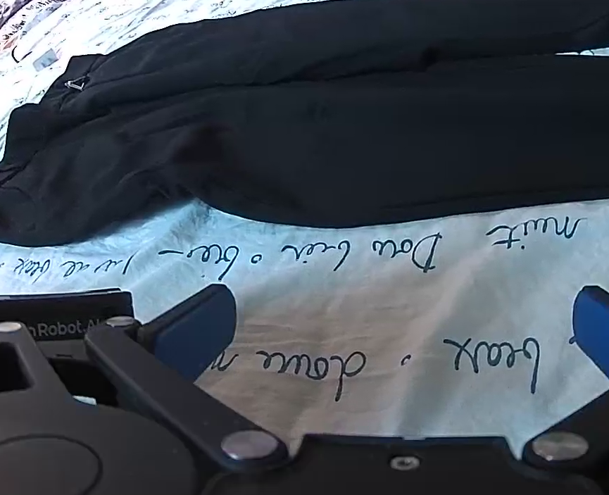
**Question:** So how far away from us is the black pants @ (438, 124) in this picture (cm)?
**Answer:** 27.6

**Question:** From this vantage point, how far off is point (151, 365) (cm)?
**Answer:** 8.2

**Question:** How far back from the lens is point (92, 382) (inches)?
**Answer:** 3.5

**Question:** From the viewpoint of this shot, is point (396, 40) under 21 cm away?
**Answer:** no

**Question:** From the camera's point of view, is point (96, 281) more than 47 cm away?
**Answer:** no

